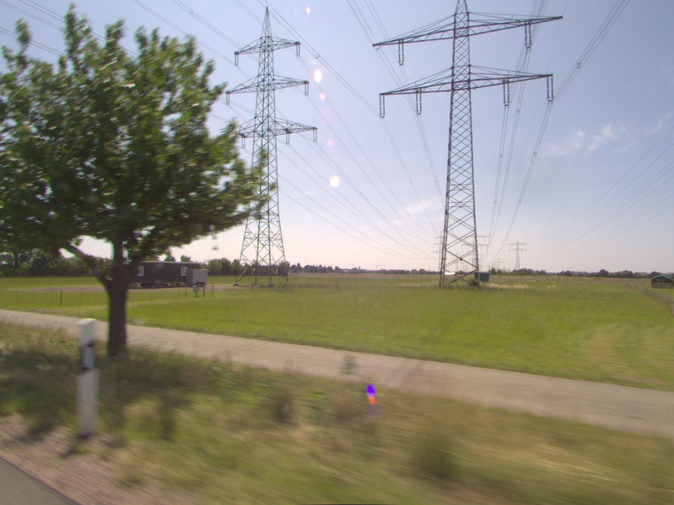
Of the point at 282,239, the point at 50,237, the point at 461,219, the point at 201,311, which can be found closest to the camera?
the point at 50,237

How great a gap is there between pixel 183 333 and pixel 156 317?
19.9 feet

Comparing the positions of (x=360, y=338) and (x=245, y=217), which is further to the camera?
(x=360, y=338)

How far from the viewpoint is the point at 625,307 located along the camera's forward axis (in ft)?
90.5

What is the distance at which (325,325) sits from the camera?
54.8ft

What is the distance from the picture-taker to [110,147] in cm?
789

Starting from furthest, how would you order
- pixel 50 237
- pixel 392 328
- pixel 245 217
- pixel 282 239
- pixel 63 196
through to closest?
pixel 282 239, pixel 392 328, pixel 245 217, pixel 50 237, pixel 63 196

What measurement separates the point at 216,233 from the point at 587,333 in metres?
14.6

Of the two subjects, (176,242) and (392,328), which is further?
(392,328)

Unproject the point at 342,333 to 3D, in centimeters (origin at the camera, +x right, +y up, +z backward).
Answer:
(19, -288, -1528)

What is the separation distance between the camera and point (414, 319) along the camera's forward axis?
1892 cm

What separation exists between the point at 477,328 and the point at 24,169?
13.9 meters

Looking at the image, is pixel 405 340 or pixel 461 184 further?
pixel 461 184

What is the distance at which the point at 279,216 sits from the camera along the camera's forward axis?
66.3 metres

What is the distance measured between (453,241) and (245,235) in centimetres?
3097

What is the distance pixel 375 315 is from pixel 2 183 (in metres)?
16.2

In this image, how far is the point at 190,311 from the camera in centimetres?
2289

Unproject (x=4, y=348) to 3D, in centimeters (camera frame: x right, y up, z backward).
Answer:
(-616, -171, -781)

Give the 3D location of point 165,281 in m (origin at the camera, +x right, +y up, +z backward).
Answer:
(-23.62, -3.90, -57.59)

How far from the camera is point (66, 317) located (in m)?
20.4

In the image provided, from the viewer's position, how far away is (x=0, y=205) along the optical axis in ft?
24.0

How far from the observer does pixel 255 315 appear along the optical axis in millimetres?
20698

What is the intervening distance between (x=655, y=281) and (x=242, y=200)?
85819 millimetres
